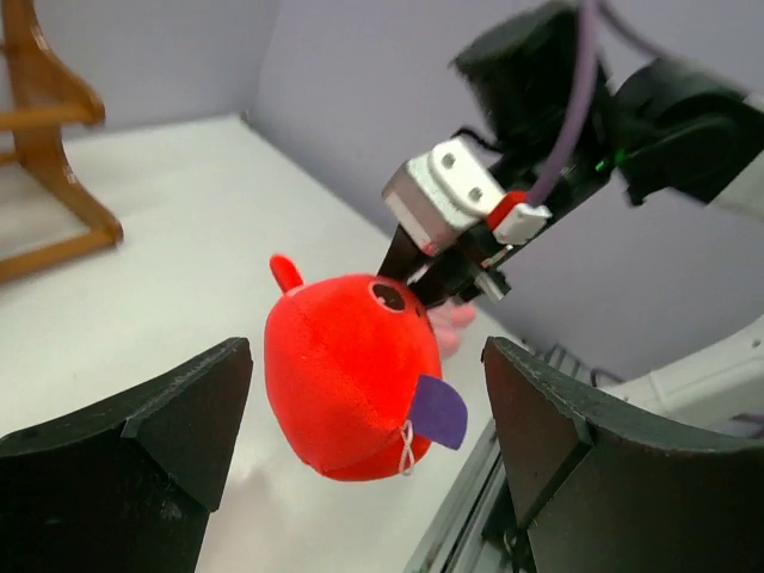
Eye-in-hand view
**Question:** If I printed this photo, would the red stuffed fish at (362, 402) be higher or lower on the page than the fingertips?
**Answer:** lower

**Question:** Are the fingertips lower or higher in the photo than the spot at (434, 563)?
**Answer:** higher

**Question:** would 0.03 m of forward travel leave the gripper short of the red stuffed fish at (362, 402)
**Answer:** no

